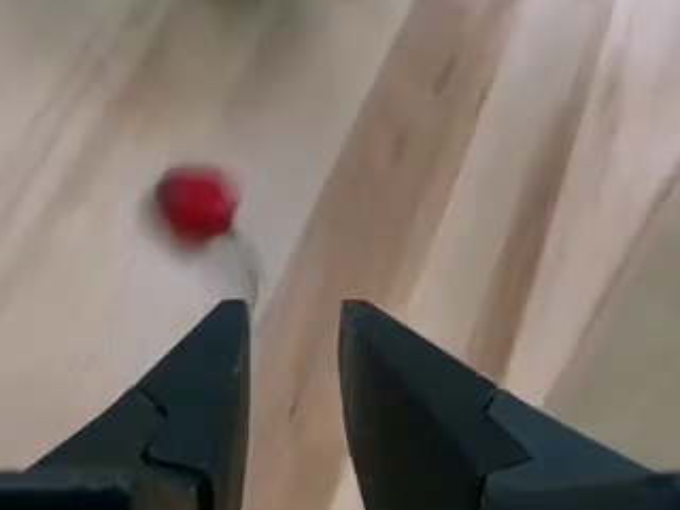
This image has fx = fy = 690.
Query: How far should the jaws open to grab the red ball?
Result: 22 mm
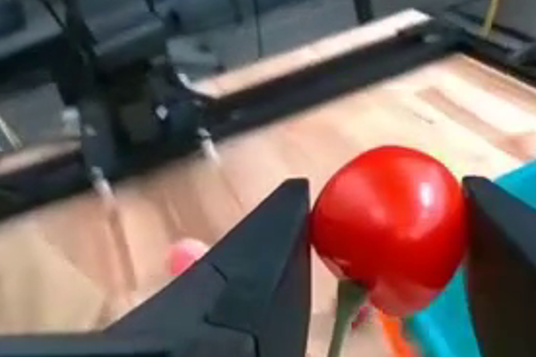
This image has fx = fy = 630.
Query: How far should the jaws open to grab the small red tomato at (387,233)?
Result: 23 mm
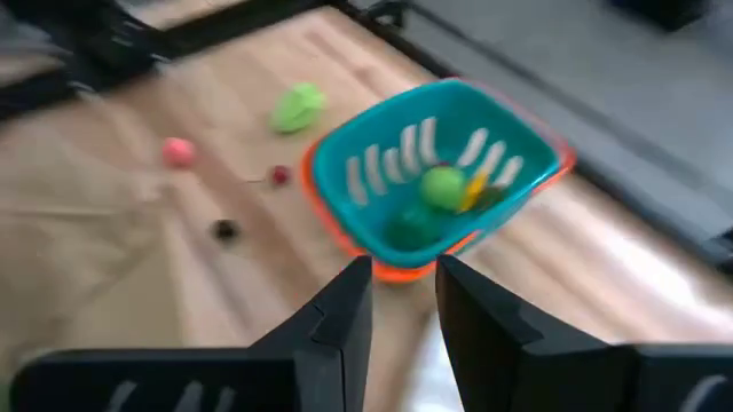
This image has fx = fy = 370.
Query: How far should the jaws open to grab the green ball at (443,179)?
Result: 46 mm
